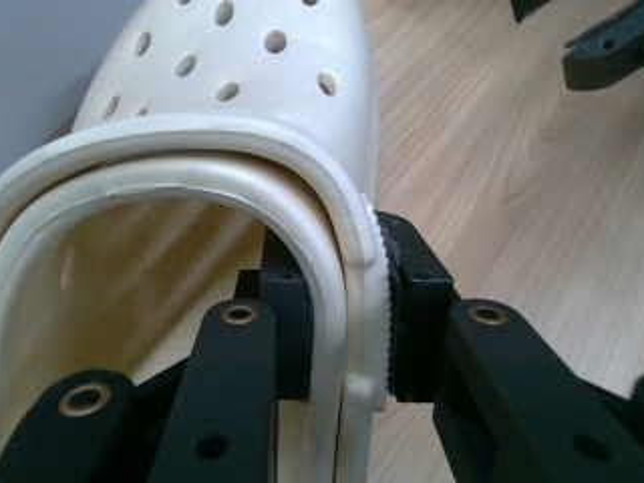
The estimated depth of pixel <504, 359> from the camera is 0.065 metres.
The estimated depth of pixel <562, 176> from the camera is 0.230 metres.
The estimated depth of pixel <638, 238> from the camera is 0.227 metres.
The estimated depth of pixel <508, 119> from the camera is 0.235 metres.
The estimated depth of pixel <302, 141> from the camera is 0.078 metres.
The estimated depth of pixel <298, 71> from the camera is 0.104 metres.
